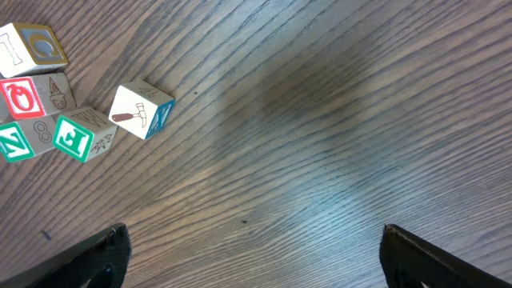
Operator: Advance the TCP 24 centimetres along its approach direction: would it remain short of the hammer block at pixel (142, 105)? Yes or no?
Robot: no
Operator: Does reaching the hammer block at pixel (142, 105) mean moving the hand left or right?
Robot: Left, no doubt.
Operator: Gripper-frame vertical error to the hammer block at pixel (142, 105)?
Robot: Move the gripper 2.1 centimetres up.
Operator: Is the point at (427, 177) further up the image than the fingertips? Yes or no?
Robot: Yes.
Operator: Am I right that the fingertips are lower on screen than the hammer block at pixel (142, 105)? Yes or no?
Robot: Yes.
